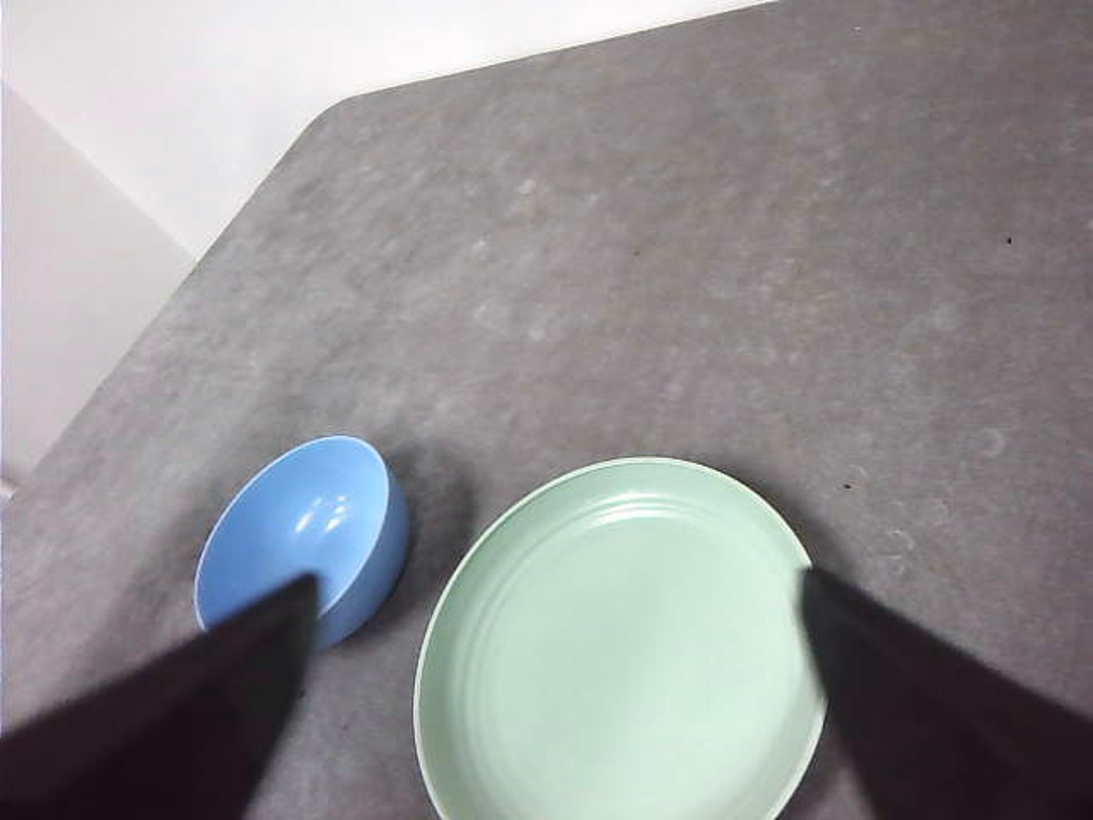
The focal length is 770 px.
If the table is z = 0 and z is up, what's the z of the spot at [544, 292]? About 0.000 m
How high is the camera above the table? About 0.333 m
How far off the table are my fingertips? About 0.230 m
